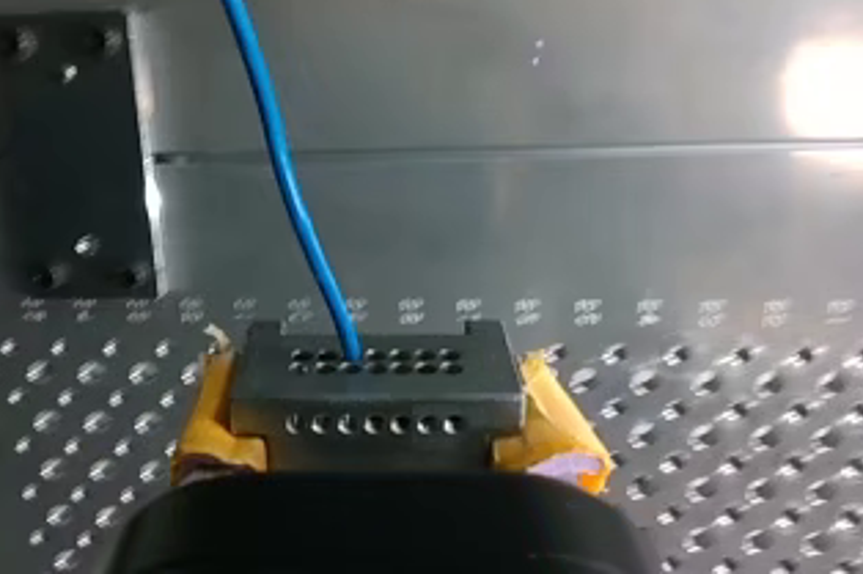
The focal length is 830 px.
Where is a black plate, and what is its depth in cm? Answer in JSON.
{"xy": [75, 146], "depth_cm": 28.5}
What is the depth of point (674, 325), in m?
0.279
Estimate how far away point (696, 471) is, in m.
0.290
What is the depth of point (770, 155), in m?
0.262
